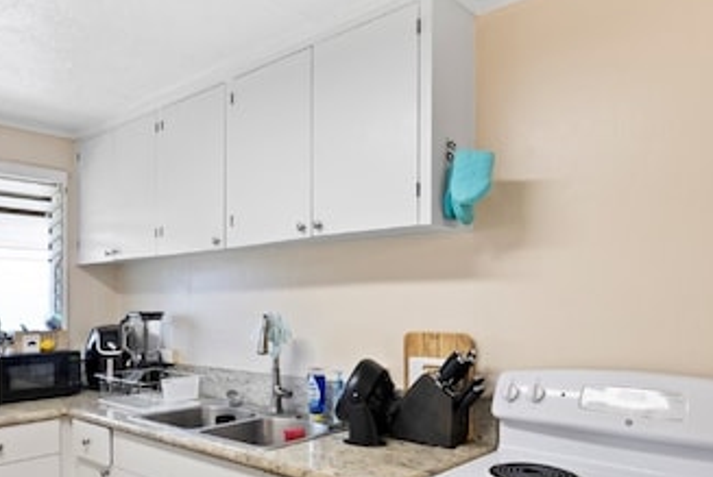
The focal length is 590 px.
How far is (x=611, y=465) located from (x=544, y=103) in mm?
1109

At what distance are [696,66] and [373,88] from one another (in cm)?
88

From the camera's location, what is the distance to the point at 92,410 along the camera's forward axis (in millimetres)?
2432

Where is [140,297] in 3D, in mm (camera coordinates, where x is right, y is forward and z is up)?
(-1268, 3292, -346)

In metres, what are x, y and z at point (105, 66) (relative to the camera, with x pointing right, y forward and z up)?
(-1.05, 2.43, 0.71)

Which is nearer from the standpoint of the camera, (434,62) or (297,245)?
(434,62)

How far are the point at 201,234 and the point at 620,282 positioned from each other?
1583mm

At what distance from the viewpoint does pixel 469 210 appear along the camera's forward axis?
6.60 ft

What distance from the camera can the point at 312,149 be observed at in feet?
7.14

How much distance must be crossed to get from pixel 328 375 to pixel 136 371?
3.82 feet

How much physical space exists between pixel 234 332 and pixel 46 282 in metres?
1.21

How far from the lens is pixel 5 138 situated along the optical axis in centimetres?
300

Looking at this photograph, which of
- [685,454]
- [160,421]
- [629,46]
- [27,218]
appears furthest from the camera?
[27,218]

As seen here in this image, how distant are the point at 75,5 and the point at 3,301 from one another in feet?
5.62

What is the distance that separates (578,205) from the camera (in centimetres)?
196

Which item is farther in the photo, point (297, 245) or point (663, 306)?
point (297, 245)

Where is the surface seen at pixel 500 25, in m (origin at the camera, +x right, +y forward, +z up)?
(0.45, 2.17, 0.69)

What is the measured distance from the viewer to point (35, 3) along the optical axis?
1896 millimetres

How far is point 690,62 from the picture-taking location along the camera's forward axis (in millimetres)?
1840

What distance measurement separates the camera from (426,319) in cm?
221

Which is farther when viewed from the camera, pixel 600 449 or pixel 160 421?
pixel 160 421

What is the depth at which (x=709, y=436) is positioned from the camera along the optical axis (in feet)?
5.22

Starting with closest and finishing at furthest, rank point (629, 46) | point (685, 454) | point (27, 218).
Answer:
point (685, 454) < point (629, 46) < point (27, 218)
